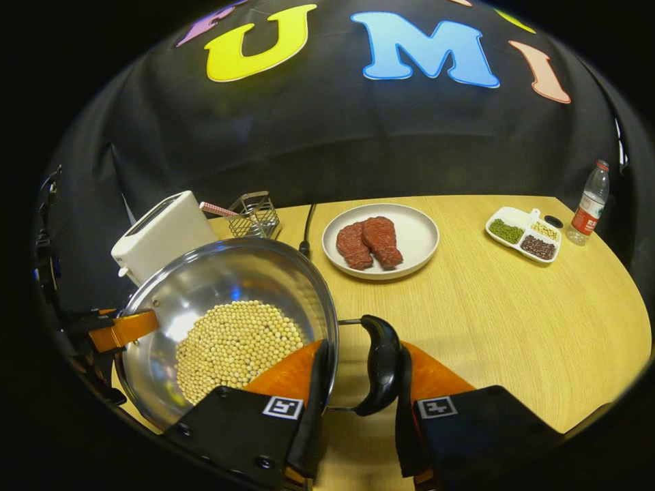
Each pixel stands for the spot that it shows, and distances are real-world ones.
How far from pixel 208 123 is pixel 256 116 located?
165 mm

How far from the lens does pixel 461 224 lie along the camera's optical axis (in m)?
0.40

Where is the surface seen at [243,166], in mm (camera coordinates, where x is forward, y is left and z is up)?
(556, 243, 253)

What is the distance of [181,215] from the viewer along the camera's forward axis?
13.96 inches

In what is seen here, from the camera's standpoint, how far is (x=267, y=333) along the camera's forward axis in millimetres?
198

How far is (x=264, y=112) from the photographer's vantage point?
444 mm

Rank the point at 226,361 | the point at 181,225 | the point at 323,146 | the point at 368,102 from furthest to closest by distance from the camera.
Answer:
the point at 323,146, the point at 368,102, the point at 181,225, the point at 226,361

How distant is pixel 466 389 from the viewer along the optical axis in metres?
0.06

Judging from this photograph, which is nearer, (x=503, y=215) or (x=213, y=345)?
(x=213, y=345)

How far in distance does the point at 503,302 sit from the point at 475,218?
0.806 feet

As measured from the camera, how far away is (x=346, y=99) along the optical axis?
1.332 ft

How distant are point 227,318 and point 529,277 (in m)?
0.45

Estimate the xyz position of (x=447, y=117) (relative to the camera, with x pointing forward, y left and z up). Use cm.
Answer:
(38.6, -27.5, 35.8)

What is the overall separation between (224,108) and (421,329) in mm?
706

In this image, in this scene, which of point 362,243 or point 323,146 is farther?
point 323,146

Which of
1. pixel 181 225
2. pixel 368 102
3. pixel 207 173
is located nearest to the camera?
pixel 181 225

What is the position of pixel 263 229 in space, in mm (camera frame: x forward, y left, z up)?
(433, 132, 37)

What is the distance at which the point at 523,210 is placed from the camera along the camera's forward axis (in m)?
0.38

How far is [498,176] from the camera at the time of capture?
44.5 cm

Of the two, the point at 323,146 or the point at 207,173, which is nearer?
the point at 323,146

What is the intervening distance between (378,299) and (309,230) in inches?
9.51

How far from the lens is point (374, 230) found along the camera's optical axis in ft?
1.28

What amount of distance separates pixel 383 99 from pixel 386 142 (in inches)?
5.02
